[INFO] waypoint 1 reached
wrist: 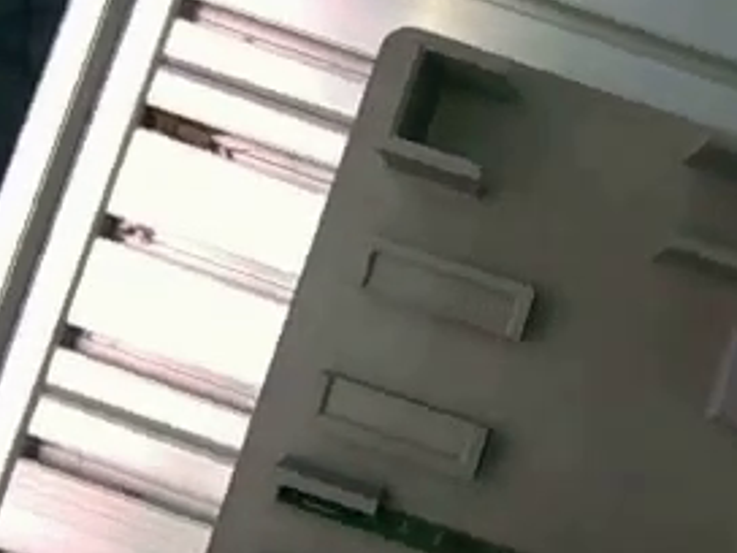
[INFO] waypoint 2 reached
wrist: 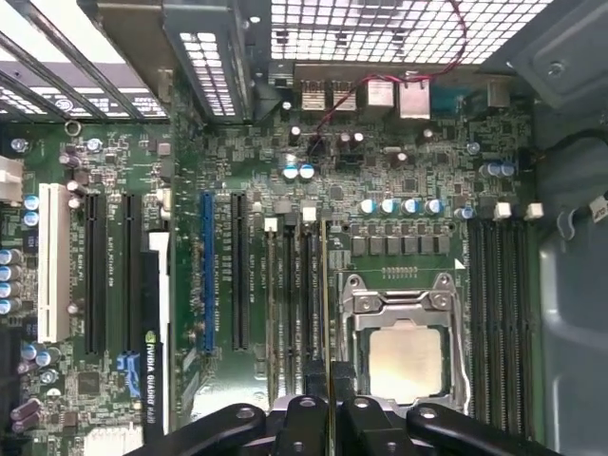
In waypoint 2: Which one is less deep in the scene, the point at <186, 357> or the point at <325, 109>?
the point at <186, 357>
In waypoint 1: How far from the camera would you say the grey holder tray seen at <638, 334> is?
approx. 0.347 metres
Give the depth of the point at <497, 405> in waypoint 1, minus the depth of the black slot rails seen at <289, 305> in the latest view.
0.130 metres
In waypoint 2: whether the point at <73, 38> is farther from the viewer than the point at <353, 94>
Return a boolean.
false
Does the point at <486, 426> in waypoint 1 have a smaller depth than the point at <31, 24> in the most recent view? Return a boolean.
false
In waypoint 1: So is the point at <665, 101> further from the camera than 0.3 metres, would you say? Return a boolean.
true
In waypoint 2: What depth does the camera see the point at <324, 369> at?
approx. 0.144 metres
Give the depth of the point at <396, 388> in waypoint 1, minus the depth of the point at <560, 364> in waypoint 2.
0.131 metres
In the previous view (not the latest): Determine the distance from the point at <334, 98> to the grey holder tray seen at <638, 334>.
approx. 0.129 metres
